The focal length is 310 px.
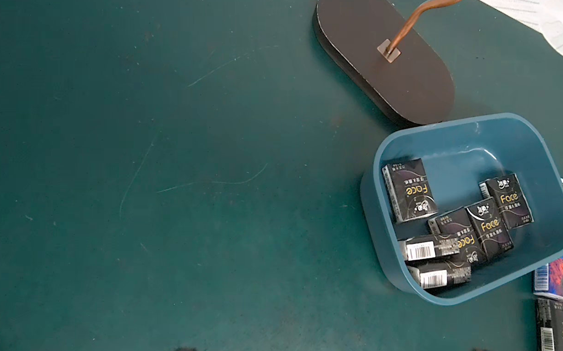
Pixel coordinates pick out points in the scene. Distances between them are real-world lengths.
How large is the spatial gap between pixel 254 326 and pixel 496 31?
52.4 centimetres

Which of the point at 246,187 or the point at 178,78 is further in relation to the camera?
the point at 178,78

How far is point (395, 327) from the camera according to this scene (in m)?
0.293

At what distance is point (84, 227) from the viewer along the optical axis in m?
0.291

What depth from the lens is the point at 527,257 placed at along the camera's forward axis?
0.297 meters

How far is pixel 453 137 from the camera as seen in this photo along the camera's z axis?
1.112 ft

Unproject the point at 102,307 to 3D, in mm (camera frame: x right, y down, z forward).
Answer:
(-142, 102, 273)

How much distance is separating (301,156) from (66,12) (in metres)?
0.260

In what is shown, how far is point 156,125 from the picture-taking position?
327 millimetres

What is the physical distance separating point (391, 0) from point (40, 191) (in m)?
0.449

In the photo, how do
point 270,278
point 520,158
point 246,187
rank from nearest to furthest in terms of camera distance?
point 270,278, point 246,187, point 520,158

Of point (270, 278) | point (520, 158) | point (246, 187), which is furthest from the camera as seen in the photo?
point (520, 158)

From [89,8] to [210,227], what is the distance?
0.787 feet

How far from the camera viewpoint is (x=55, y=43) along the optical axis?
0.339 metres

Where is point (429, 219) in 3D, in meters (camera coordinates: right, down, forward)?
(0.168, 0.047, 0.326)

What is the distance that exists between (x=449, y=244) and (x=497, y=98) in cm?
25.6

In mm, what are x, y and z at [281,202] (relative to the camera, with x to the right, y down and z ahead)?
(2, 26, 319)

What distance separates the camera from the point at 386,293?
0.303 metres

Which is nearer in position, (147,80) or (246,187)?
(246,187)

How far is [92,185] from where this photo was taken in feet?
0.993

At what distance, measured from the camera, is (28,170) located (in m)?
0.301

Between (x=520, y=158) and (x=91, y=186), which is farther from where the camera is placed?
(x=520, y=158)

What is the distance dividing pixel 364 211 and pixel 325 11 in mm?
231
